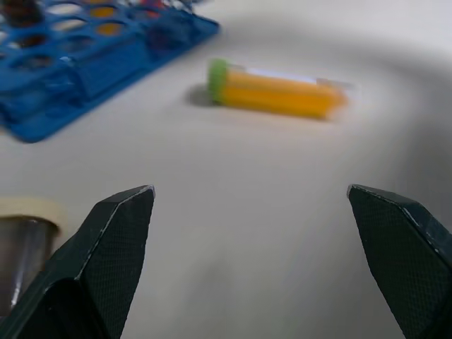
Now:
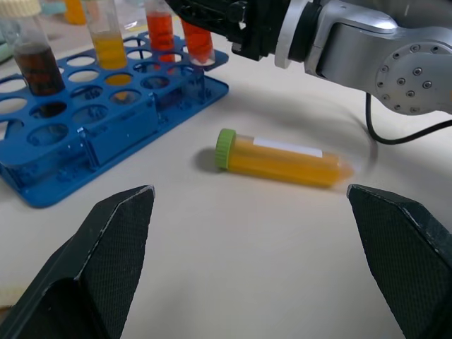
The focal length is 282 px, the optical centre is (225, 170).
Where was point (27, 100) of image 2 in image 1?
[5, 33]
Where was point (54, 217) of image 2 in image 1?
[46, 151]
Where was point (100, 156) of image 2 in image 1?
[88, 88]
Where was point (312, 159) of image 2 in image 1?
[307, 88]
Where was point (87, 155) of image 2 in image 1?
[75, 91]
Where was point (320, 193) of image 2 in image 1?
[315, 123]
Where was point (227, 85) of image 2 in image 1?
[216, 24]
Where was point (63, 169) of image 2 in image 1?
[50, 104]
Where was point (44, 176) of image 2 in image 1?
[32, 110]
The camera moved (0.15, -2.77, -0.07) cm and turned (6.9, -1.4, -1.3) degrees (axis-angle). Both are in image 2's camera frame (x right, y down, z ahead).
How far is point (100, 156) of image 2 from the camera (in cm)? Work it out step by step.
In image 1: (88, 88)
Lens distortion: small
Without the rotation = (88, 88) rotated by (-6.9, 1.4, 1.3) degrees = (101, 122)
Parallax in y = 122 - 156 = -34 px
Pixels from centre = 122 - 170 = -48 px
Depth = (focal length · move down - pixels from centre · move ahead) / parallax = (282 · (-2.77) - (-48) · (-0.07)) / (-34) = (-781.14 - 3.36) / (-34) = -784.5 / (-34) = 23.1 cm
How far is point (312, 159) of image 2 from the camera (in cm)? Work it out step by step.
In image 1: (307, 88)
Lens distortion: small
Without the rotation = (307, 88) rotated by (-6.9, 1.4, 1.3) degrees = (314, 125)
Parallax in y = 125 - 159 = -34 px
Pixels from centre = 125 - 170 = -45 px
Depth = (focal length · move down - pixels from centre · move ahead) / parallax = (282 · (-2.77) - (-45) · (-0.07)) / (-34) = (-781.14 - 3.15) / (-34) = -784.29 / (-34) = 23.1 cm
